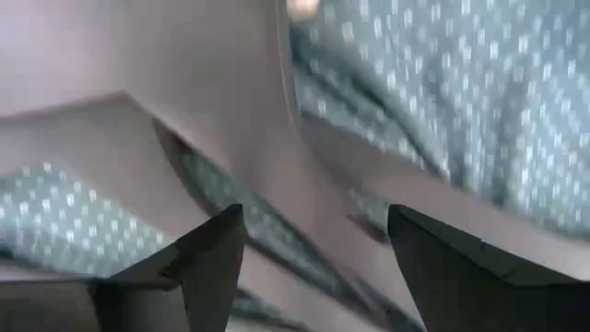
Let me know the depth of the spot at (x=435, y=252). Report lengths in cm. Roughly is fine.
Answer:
About 8cm
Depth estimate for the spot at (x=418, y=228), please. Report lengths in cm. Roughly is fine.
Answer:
About 9cm
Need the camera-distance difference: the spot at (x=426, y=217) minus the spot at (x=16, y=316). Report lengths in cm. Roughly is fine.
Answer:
About 6cm
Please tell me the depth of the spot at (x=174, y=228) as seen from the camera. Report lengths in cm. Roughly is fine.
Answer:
About 13cm
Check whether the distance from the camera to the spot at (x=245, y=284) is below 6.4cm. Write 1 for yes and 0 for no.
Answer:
0
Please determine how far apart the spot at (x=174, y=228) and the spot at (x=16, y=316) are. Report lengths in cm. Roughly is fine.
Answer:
About 10cm
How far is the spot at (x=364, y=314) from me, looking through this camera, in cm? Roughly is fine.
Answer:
About 16cm
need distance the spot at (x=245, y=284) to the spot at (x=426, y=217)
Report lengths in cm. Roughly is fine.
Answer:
About 9cm
